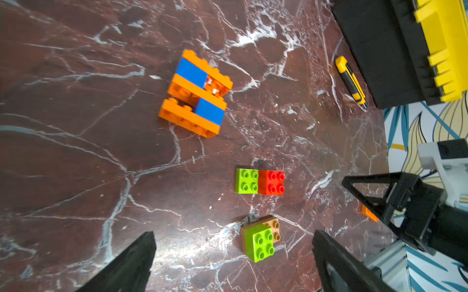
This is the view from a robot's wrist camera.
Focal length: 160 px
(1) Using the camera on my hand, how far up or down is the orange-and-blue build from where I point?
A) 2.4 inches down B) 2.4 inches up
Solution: B)
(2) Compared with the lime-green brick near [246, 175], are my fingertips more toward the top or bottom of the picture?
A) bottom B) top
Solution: A)
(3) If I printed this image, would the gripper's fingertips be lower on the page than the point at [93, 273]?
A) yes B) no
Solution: B)
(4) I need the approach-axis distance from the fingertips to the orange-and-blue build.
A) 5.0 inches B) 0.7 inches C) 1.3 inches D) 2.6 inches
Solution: A)
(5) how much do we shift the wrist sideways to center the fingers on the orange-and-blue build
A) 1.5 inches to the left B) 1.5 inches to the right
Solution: A)
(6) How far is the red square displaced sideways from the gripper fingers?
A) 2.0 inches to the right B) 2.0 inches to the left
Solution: A)
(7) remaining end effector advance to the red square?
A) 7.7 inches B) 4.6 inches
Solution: B)
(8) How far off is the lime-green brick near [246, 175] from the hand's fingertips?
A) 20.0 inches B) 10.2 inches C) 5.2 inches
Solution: C)
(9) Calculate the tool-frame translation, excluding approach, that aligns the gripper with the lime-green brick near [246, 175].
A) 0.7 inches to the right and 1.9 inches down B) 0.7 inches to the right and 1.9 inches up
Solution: A)
